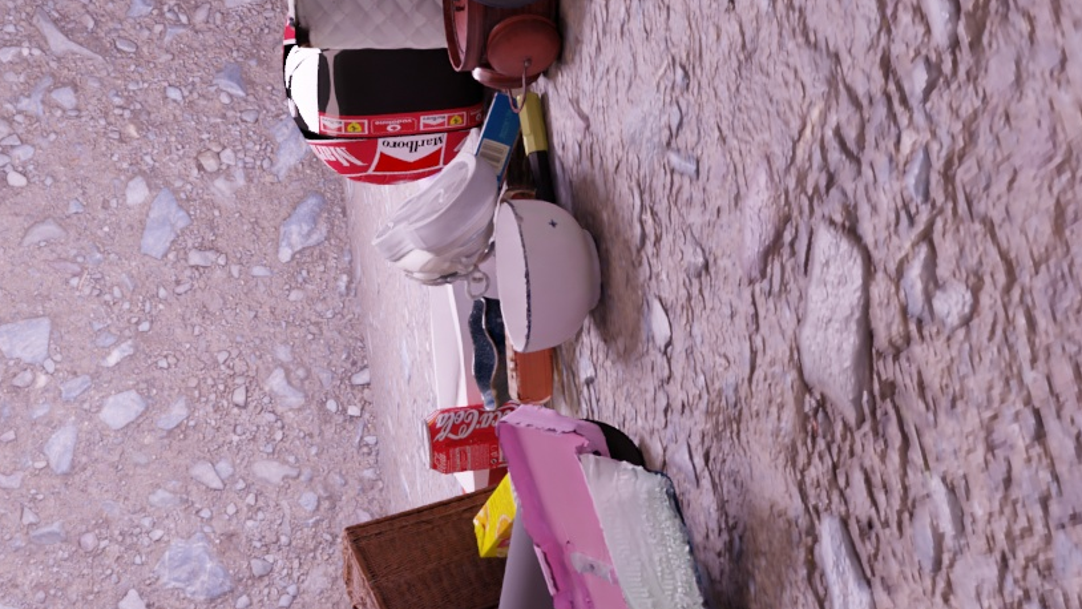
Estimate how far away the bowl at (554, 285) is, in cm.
90.5
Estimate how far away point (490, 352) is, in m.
1.100
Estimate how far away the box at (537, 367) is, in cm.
104.3
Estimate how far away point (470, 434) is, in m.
1.159
